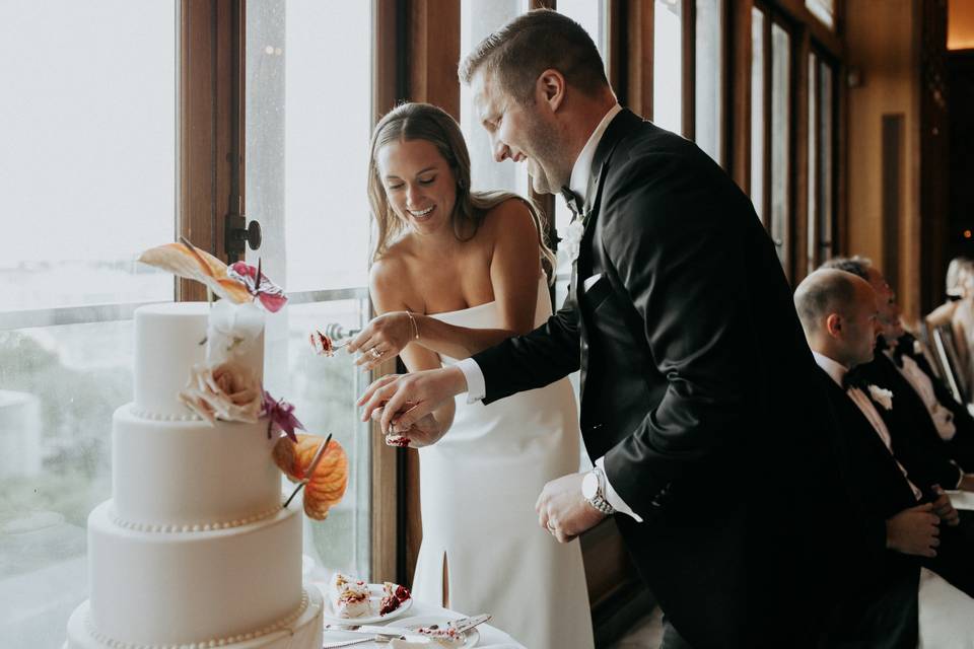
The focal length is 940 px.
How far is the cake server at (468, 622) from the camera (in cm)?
165.9
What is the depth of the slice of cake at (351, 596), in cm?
174.1
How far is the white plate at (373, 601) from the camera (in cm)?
174.2
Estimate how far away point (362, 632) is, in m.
1.656
